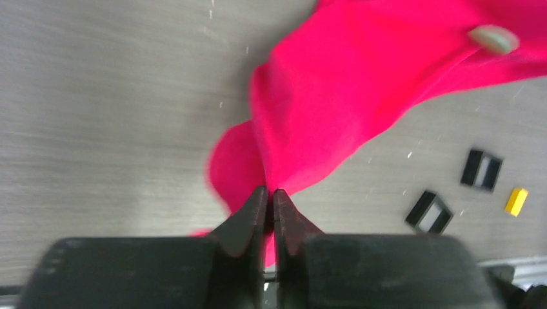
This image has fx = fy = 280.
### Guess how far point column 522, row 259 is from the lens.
623 millimetres

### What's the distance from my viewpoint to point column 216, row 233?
80 millimetres

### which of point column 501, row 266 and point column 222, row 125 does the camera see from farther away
point column 501, row 266

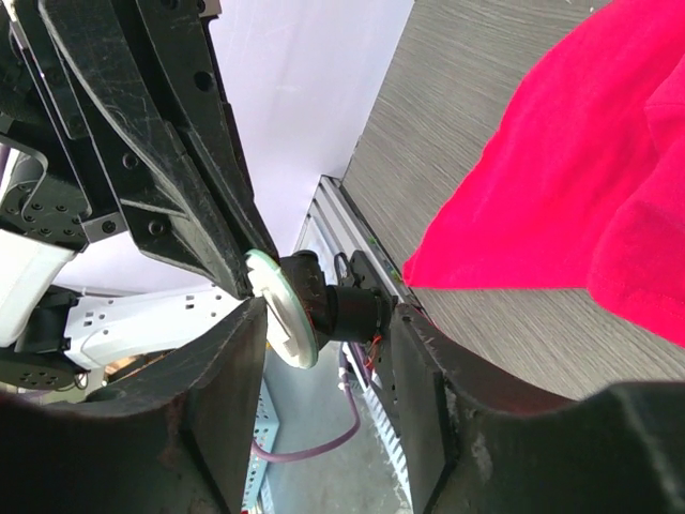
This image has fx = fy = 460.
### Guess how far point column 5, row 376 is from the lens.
423 millimetres

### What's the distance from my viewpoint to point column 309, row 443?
655 millimetres

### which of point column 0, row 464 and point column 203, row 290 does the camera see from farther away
point column 203, row 290

